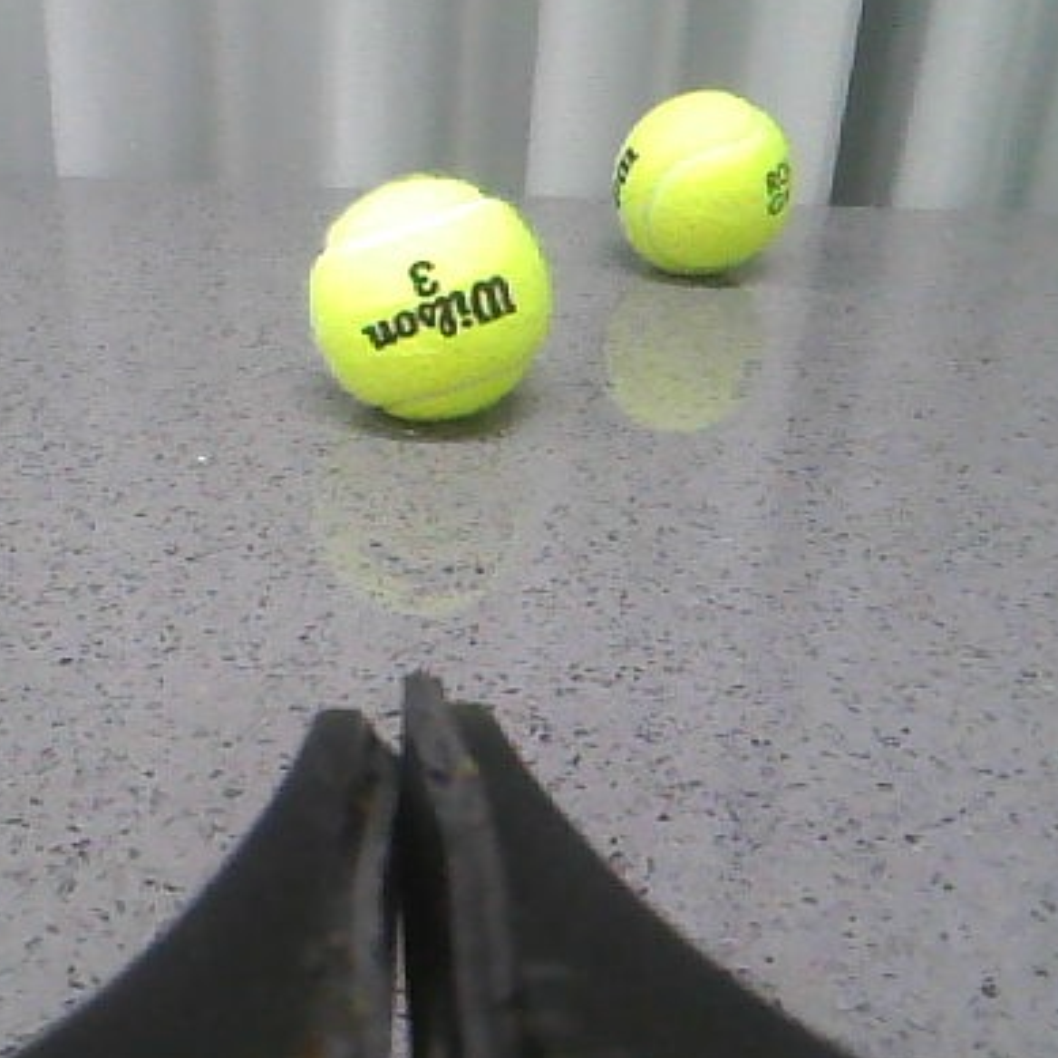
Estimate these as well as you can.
will need to grip the Wilson tennis ball, how wide is it approximately 6.5 centimeters
